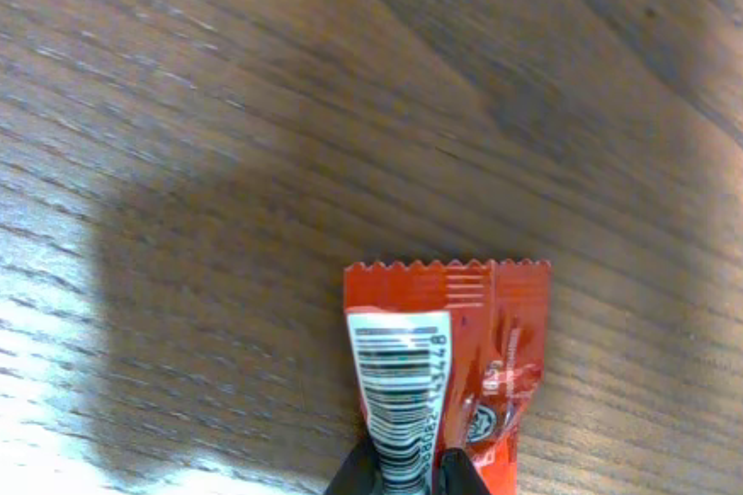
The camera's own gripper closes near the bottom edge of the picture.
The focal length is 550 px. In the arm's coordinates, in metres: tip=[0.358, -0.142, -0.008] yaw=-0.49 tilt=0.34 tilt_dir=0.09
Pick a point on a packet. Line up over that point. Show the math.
Packet: at (448, 322)
Going straight down, the gripper lands at: (406, 477)
Gap right in the picture: about 0.004 m
Gap up in the picture: about 0.031 m
Picture right, in the arm's axes = (cos(yaw), sin(yaw)) = (cos(-0.49), sin(-0.49)) = (0.882, -0.471)
Picture up, in the arm's axes = (-sin(yaw), cos(yaw)) = (0.471, 0.882)
Move = gap right * picture right + gap up * picture up = 0.004 * (0.882, -0.471) + 0.031 * (0.471, 0.882) = (0.018, 0.025) m
Target = tip + move = (0.358, -0.142) + (0.018, 0.025) = (0.376, -0.117) m
Length of the move = sqrt(0.018^2 + 0.025^2) = 0.031 m
Lined up already (within 0.02 m)? 0.031 >= 0.02, so no
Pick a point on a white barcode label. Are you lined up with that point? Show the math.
White barcode label: at (402, 344)
Going straight down, the gripper lands at: (406, 477)
Gap right in the picture: about -0.003 m
Gap up in the picture: about 0.028 m
Picture right, in the arm's axes = (cos(yaw), sin(yaw)) = (cos(-0.49), sin(-0.49)) = (0.882, -0.471)
Picture up, in the arm's axes = (-sin(yaw), cos(yaw)) = (0.471, 0.882)
Move = gap right * picture right + gap up * picture up = -0.003 * (0.882, -0.471) + 0.028 * (0.471, 0.882) = (0.011, 0.026) m
Target = tip + move = (0.358, -0.142) + (0.011, 0.026) = (0.369, -0.116) m
Length of the move = sqrt(0.011^2 + 0.026^2) = 0.028 m
Lined up (within 0.02 m)? 0.028 >= 0.02, so no
